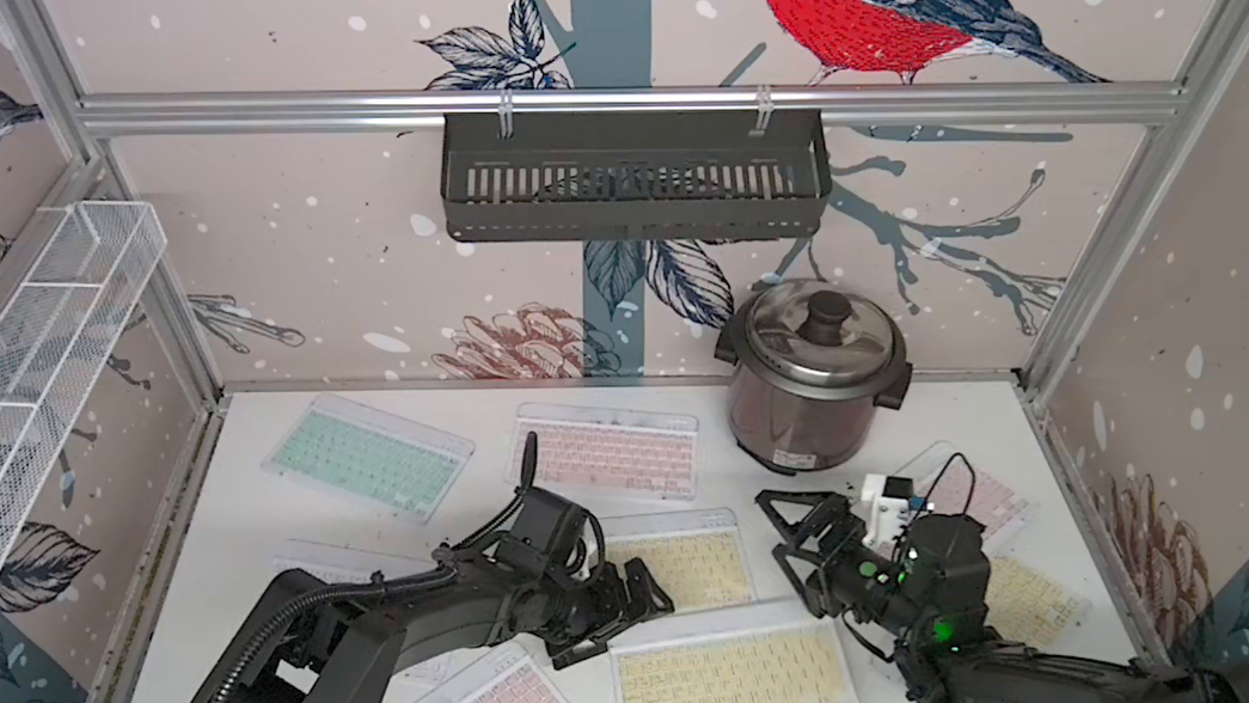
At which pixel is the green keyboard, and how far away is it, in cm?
(406, 468), 113.7 cm
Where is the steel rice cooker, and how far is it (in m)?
(818, 364), 0.999 m
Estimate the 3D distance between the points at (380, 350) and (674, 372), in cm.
42.4
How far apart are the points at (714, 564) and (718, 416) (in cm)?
24.4
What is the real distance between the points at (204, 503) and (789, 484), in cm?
75.3
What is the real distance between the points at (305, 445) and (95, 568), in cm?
29.1
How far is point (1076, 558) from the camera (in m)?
1.048
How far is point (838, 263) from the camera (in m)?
1.141
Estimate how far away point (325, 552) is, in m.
1.062
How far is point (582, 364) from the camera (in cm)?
126.3
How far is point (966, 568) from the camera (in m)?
0.698
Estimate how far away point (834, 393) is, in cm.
101.4
